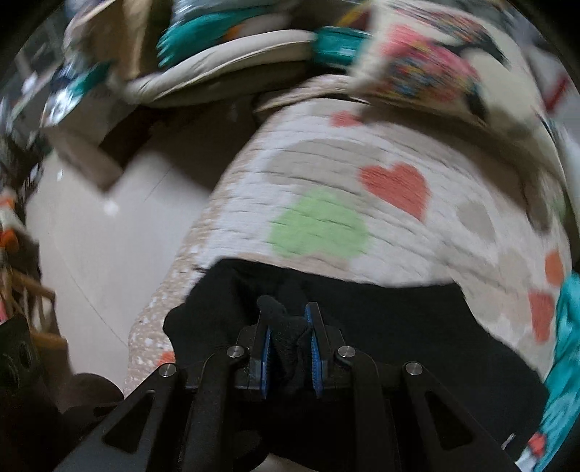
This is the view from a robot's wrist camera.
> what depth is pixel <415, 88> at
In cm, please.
19.5 cm
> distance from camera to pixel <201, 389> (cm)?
5.8 cm
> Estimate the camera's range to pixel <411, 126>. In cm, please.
25.3 cm
